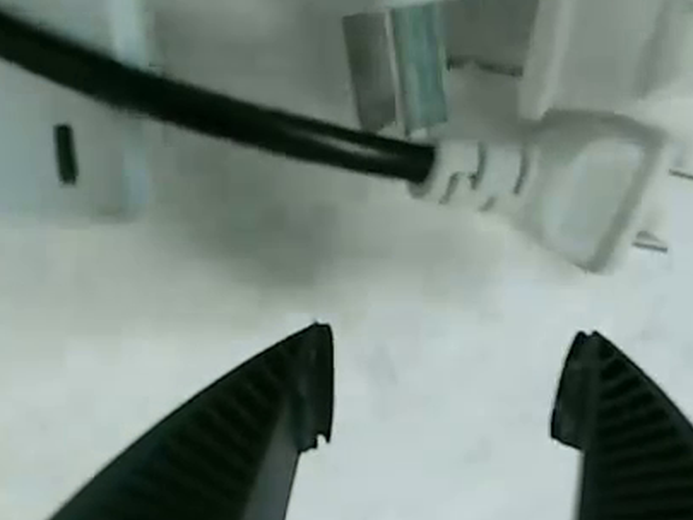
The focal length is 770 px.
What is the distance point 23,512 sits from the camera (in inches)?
5.47

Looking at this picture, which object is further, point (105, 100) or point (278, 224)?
point (278, 224)

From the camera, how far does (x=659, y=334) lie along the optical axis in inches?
6.17

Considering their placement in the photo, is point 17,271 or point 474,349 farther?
point 474,349

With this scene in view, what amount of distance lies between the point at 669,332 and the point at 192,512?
10.7 cm

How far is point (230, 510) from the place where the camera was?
0.302 feet

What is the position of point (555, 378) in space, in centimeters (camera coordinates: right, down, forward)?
(4.2, 2.4, 15.5)

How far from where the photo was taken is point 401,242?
5.28 inches

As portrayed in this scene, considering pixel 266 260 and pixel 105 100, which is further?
pixel 266 260

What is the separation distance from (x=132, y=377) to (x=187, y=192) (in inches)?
1.36

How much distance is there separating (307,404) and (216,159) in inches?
1.57

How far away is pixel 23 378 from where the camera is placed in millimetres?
128

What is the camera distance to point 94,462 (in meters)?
0.14

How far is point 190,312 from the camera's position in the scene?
0.13m

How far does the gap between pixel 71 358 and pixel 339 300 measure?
0.04 metres

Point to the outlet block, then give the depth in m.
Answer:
(11, 163), 0.087 m

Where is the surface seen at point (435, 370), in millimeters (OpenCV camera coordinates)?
(17, 21, 148)

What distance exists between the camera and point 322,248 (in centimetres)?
13.1

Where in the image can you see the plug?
[574,190]
